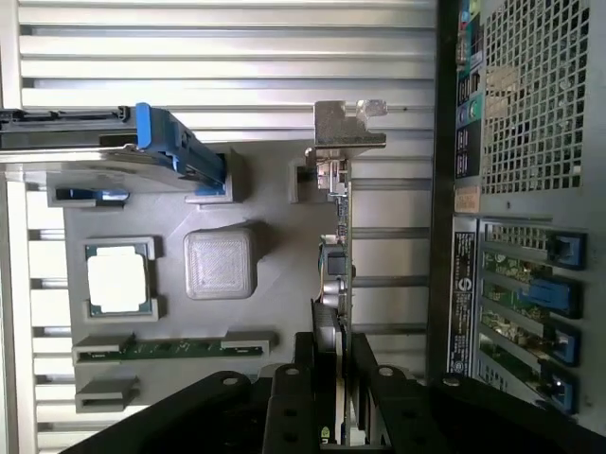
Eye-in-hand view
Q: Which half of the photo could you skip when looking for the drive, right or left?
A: right
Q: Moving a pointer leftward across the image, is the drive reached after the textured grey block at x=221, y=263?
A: yes
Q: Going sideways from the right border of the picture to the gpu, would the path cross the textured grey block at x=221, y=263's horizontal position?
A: no
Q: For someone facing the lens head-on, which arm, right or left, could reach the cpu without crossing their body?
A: right
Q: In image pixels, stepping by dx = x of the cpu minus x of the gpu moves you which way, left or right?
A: left
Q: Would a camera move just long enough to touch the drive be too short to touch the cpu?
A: yes
